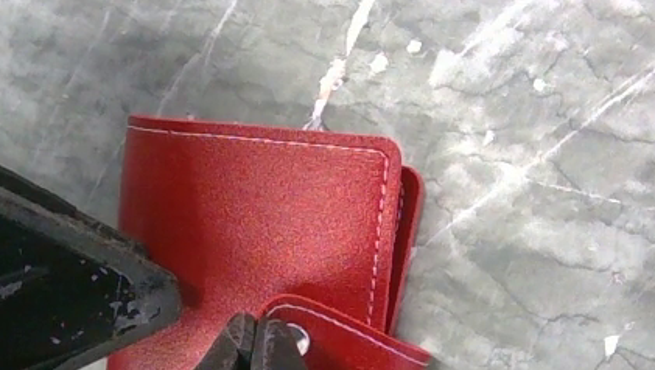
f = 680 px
What distance separates the surface at [478, 209] from the surface at [162, 215] (mm)?
Answer:
76
I want to know how far the surface at [182, 17] is from the surface at [366, 237]. (Unit: mm)
Answer:
78
In this image, which is closer: the surface at [2, 58] or the surface at [478, 209]?
Answer:
surface at [478, 209]
which is deeper the surface at [182, 17] or the surface at [366, 237]
Answer:
surface at [182, 17]
What is the distance between the camera and the surface at [462, 300] (mm)?
Answer:
158
Find the distance between the surface at [462, 300] and the surface at [2, 58]. (Unit: mm)
Answer:
150
